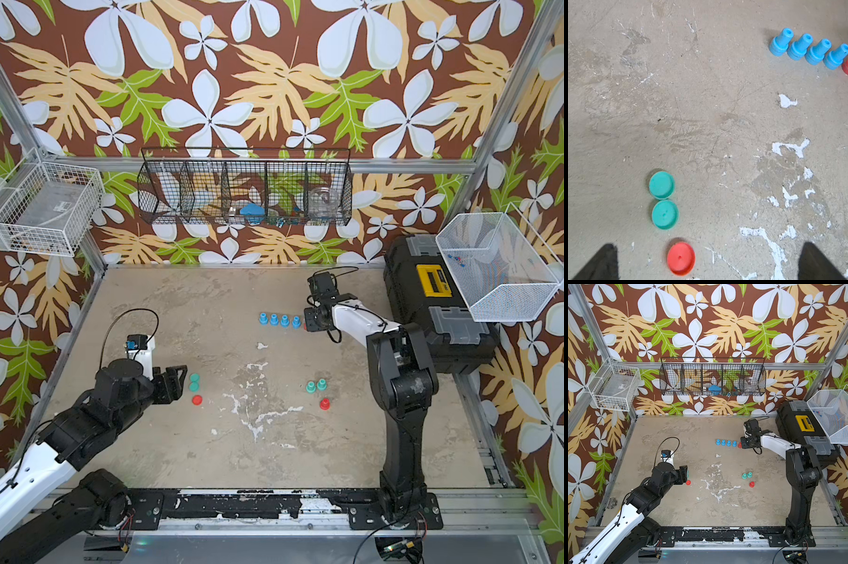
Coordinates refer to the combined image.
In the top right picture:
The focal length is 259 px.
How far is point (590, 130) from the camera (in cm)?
27.2
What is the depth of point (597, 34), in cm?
32.4
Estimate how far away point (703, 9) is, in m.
0.402
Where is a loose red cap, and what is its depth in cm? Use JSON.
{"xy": [680, 258], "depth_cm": 24.5}
